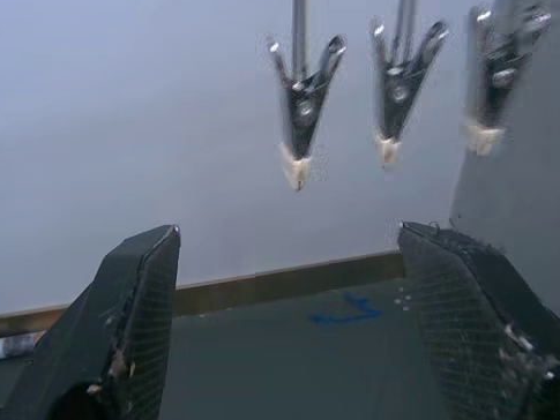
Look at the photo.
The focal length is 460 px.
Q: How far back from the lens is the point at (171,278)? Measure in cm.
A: 9.0 centimetres.
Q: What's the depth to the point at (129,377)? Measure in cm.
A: 6.2 centimetres.
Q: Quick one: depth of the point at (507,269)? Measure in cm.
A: 7.6 centimetres.
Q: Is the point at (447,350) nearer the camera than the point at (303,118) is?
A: Yes.
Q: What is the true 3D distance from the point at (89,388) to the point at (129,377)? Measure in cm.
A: 0.8 centimetres.
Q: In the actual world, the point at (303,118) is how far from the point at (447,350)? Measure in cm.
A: 17.0 centimetres.
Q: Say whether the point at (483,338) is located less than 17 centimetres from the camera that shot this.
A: Yes.
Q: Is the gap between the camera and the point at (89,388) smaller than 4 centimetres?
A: No.
